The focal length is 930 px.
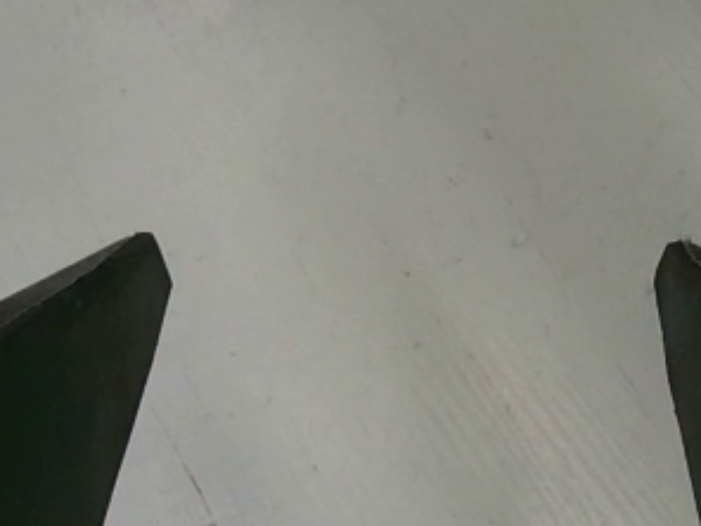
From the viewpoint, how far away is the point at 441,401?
30.2 centimetres

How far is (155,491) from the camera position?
0.302m

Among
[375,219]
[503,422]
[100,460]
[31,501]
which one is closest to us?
[31,501]

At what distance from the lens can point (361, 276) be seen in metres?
0.315

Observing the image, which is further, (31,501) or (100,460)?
(100,460)

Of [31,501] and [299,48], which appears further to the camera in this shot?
[299,48]

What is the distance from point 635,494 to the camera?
0.948ft

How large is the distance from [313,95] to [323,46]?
20mm

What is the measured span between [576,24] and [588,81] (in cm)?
2.4

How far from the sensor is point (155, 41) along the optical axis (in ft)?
1.130

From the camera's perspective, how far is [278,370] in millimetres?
309

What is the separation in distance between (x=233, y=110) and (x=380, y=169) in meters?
0.058

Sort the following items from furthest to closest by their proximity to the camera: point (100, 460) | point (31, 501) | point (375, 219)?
point (375, 219), point (100, 460), point (31, 501)

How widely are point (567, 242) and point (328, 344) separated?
8.7 cm

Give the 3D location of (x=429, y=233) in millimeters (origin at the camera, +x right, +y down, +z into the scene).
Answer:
(27, -10, 316)

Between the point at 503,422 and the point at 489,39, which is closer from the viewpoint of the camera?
the point at 503,422

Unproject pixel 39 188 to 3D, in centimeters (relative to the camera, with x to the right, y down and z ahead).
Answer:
(-10.7, -2.7, 33.2)

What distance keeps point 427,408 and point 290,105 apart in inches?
4.61

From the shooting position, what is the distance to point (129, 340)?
143 millimetres

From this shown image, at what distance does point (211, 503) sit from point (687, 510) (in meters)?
0.147

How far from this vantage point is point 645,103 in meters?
0.322

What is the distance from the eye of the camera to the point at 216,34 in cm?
34.3

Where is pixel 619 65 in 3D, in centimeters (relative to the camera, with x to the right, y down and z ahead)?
(9.8, -7.2, 32.7)
